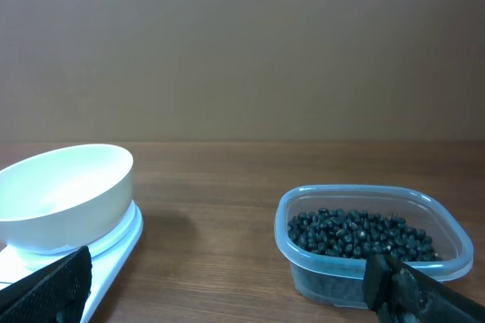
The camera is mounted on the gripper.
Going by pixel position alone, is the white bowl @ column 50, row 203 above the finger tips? yes
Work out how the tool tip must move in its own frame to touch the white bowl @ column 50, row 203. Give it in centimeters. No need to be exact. 24 cm to the left; 14 cm down; 25 cm forward
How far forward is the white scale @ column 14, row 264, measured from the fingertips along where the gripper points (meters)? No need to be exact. 0.17 m
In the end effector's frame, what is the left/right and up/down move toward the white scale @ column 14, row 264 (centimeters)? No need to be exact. 24 cm to the left; 17 cm down
